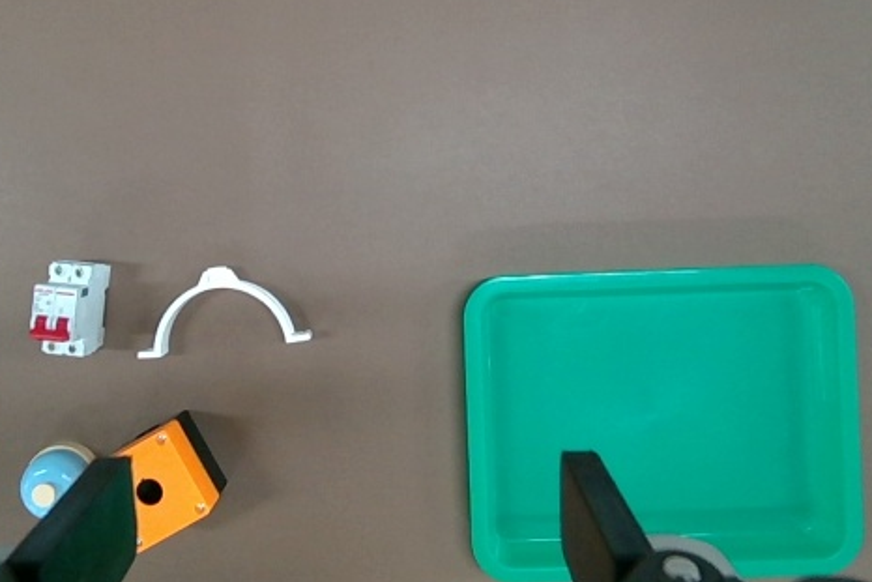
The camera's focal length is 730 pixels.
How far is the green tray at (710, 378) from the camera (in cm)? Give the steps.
Real span ~ 33.5 cm
Edges: (468, 432), (858, 418)
Span in the image = sqrt((858 - 468)**2 + (432 - 418)**2) = 390 px
Depth = focal length * real span / span in the image = 730 * 33.5 / 390 = 62.7 cm
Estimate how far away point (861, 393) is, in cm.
63.8
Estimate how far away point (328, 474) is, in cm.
64.7
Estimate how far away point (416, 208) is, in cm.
64.7
